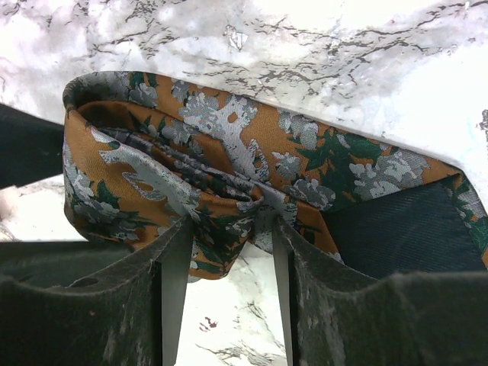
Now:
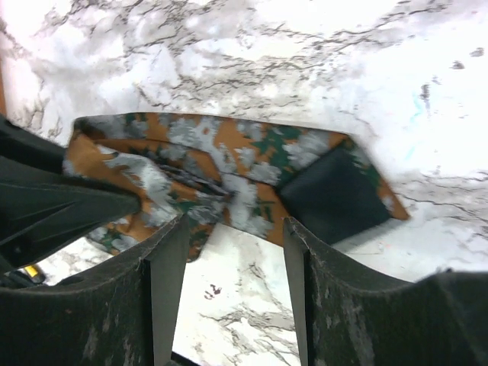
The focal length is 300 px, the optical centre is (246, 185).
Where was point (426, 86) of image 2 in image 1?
[486, 112]
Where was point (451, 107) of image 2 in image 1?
out of view
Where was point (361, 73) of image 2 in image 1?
[392, 90]
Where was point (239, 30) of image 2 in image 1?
[227, 25]
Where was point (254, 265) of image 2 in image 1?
[253, 304]
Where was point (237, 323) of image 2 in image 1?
[236, 359]
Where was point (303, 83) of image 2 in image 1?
[312, 99]
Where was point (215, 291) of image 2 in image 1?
[210, 324]
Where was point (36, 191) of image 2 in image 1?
moved
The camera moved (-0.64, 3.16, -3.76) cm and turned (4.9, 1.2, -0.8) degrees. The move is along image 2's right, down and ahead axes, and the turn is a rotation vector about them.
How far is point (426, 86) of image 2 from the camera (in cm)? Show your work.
Same point in image 1: (486, 112)
Lens distortion: small
With the camera's turn undone = (486, 112) rotated by (-4.9, -1.2, 0.8) degrees = (473, 143)
Disparity in y = 143 − 86 = 57 px
Pixels from centre = 143 − 185 = -42 px
Depth = (focal length × move down − pixels from centre × move ahead) ÷ disparity = (300 × 3.16 − (-42) × (-3.76)) ÷ 57 = (948 − 157.92) ÷ 57 = 790.08 ÷ 57 = 13.9 cm
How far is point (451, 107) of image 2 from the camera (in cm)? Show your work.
Same point in image 1: out of view, so can't triangulate
Depth ≈ 13.5 cm
